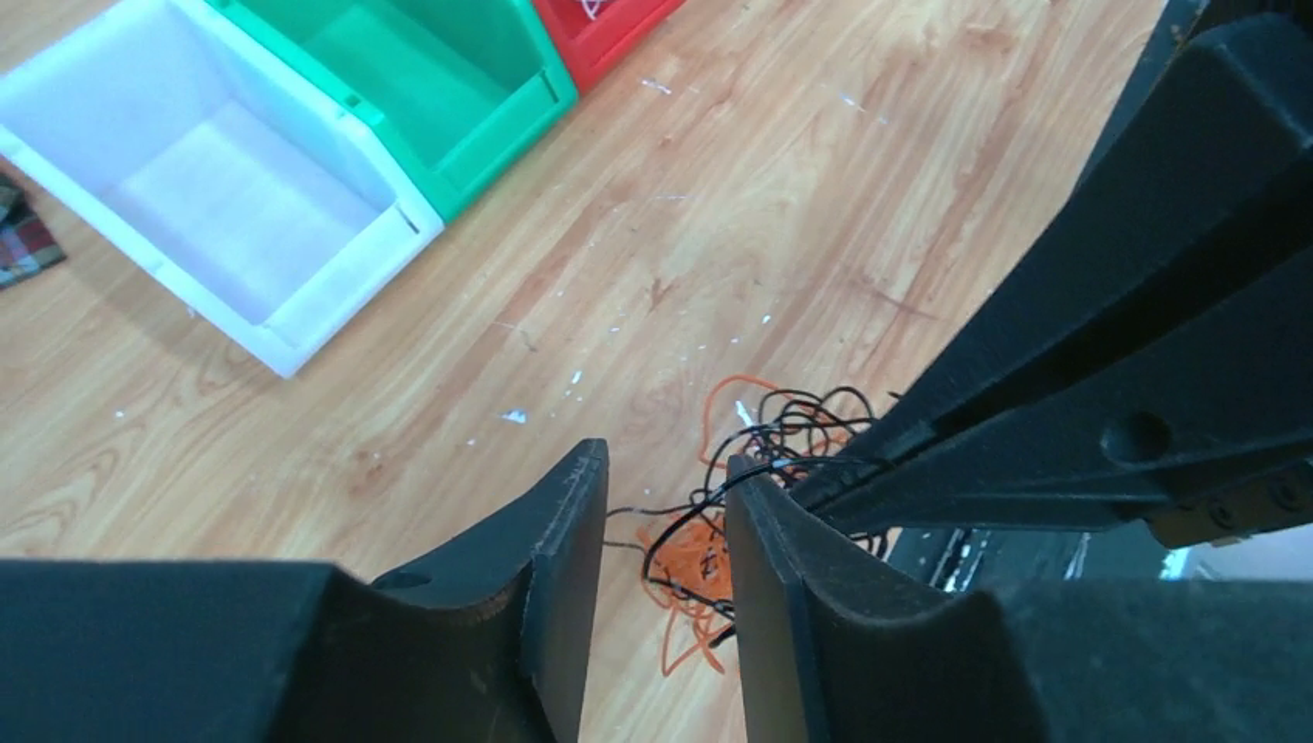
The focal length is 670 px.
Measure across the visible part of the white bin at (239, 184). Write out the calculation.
Physical size ≈ 12.2 cm
Opposite edges: (134, 261), (290, 70)
Apparent size = sqrt((290 - 134)^2 + (261 - 70)^2) = 247 px
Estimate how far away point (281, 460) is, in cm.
35.7
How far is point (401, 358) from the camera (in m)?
0.384
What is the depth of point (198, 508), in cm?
34.4
